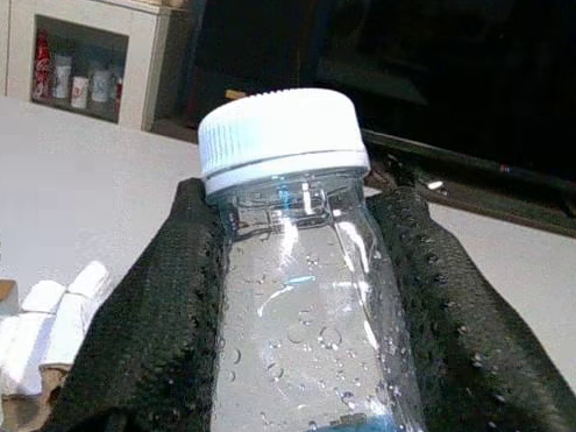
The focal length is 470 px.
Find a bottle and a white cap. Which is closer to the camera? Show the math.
Bottle: at (41, 91), depth ~ 113.2 cm
White cap: at (297, 130), depth ~ 8.1 cm
Comparison: 8.1 < 113.2
Closer: white cap
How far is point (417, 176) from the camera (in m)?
1.151
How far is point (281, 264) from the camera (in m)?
0.084
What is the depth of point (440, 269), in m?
0.071
